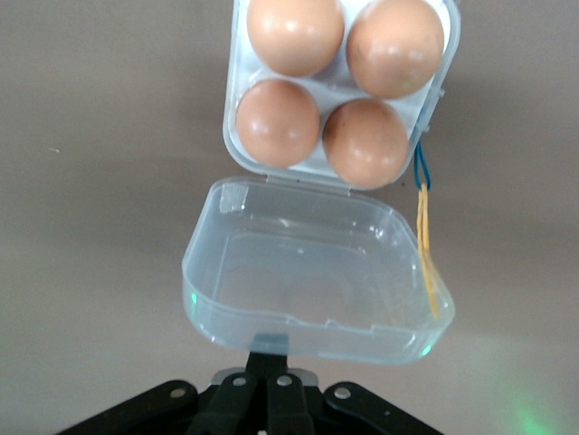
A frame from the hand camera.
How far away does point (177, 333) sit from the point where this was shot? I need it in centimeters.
It's roughly 31.7 cm from the lens.
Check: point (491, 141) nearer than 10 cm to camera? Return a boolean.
false
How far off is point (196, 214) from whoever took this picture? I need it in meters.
Maybe 0.248 m.
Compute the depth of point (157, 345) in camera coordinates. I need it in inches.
About 12.9 in from the camera.
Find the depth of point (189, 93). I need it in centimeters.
I'd estimate 20.1 cm.
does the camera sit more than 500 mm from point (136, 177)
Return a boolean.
false
